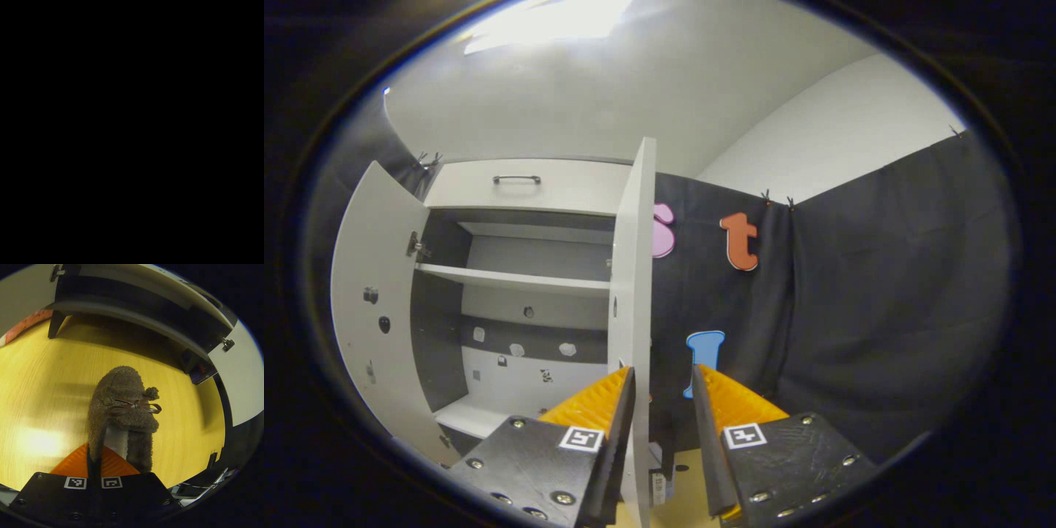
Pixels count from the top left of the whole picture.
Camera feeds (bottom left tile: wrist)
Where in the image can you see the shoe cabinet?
[137, 308]

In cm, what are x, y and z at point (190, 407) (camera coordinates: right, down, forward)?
(18.9, 4.0, 34.0)

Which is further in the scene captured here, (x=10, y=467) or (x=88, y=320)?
(x=88, y=320)

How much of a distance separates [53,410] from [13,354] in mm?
209

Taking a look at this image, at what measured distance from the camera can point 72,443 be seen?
0.16 m

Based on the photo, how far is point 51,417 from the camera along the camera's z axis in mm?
159

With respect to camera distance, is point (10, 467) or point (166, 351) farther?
point (166, 351)

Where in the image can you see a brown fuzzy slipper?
[123, 410]

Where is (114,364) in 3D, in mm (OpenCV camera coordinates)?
(-40, -86, 270)

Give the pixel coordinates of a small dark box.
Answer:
(201, 371)

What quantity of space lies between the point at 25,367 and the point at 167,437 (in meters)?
0.37

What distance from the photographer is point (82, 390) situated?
20.7cm

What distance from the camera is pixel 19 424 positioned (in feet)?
0.40

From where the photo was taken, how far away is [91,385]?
0.22 meters

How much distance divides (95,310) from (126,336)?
0.20m

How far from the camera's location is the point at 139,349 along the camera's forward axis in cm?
34.7

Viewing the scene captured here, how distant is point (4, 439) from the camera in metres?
0.09

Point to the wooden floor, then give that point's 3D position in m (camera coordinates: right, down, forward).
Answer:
[24,392], at (-0.194, -0.009, 0.147)

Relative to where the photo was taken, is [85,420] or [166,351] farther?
[166,351]

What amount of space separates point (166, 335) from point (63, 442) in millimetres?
316

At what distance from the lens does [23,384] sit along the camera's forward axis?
15.2 centimetres
